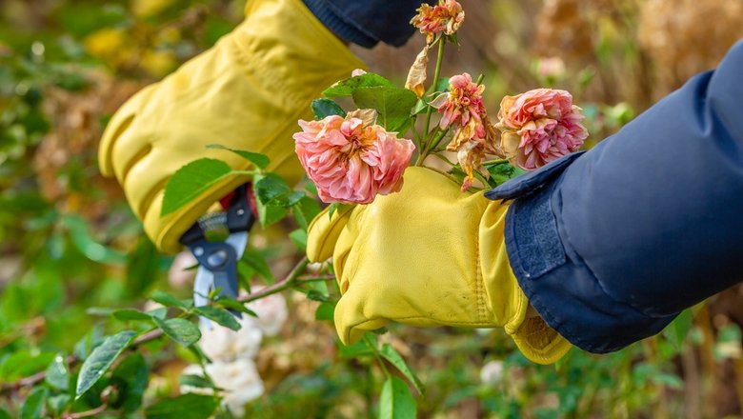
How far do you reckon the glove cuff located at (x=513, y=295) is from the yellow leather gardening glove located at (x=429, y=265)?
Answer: 5.4 cm
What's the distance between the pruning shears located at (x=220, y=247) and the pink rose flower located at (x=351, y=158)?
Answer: 27.8 cm
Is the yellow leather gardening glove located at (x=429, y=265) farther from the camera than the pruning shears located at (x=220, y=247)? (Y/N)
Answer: N
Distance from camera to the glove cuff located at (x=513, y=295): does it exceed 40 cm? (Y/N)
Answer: Y
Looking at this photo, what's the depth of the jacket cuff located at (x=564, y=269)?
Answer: 79.0 cm
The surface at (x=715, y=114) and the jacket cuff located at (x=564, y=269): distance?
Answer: 12.8 cm
